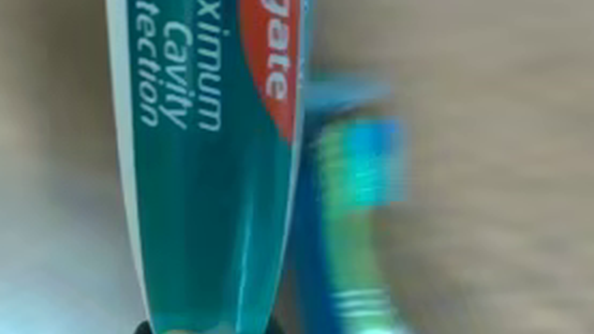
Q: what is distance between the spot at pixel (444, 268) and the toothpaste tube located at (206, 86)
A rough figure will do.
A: Best guess: 21 centimeters.
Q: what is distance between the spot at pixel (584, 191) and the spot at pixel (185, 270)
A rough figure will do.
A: Best guess: 24 centimeters.
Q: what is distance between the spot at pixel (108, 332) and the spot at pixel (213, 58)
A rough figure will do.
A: Best guess: 18 centimeters.
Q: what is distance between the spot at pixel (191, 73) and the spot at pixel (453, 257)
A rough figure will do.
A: Best guess: 22 centimeters.
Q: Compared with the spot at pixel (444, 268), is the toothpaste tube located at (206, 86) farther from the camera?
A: No.
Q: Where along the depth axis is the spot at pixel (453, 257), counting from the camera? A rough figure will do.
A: Maybe 27 centimeters.
